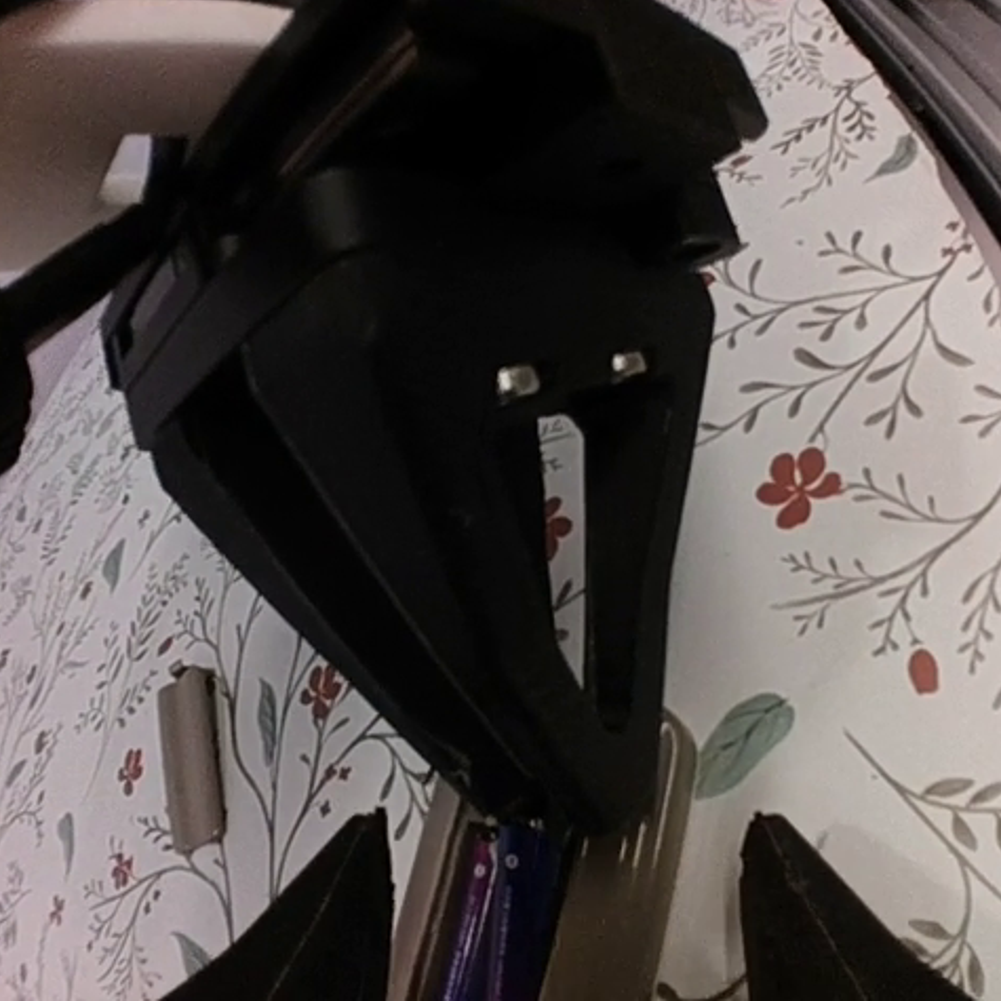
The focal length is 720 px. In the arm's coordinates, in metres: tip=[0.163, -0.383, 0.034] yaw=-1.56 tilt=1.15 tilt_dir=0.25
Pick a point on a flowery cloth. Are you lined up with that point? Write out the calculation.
Flowery cloth: at (900, 662)
Where the gripper would land if lowered straight down: (614, 861)
Offset right in the picture ≈ 0.049 m
Offset up in the picture ≈ 0.030 m
Picture right, in the arm's axes = (cos(yaw), sin(yaw)) = (cos(-1.56), sin(-1.56)) = (0.011, -1.000)
Picture up, in the arm's axes = (-sin(yaw), cos(yaw)) = (1.000, 0.011)
Move = offset right × picture right + offset up × picture up = 0.049 × (0.011, -1.000) + 0.030 × (1.000, 0.011) = (0.031, -0.049) m
New position = tip + move = (0.163, -0.383) + (0.031, -0.049) = (0.194, -0.432) m
Distance to move = √(0.031² + (-0.049)²) = 0.058 m
Lined up (within 0.02 m)? 0.058 ≥ 0.02, so no
